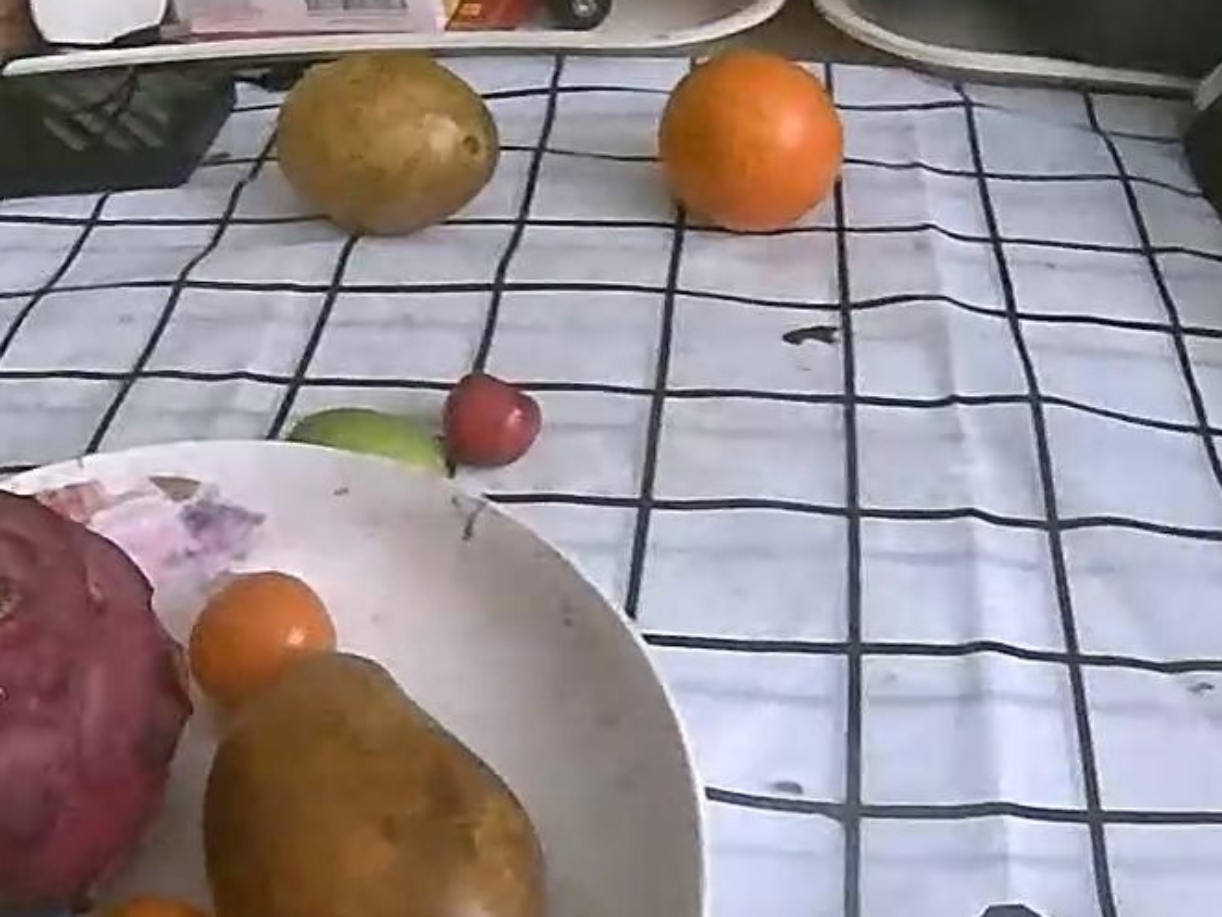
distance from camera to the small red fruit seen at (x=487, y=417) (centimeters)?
31.8 cm, roughly.
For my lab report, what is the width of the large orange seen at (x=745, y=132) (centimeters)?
Close to 5.1 cm.
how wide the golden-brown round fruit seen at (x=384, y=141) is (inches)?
2.5 in wide.
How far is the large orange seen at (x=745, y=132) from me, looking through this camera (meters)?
About 0.360 m.
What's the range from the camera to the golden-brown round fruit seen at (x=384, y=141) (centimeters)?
Depth: 36.7 cm.
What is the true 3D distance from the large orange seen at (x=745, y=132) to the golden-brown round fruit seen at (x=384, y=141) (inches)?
My estimate is 3.9 in.
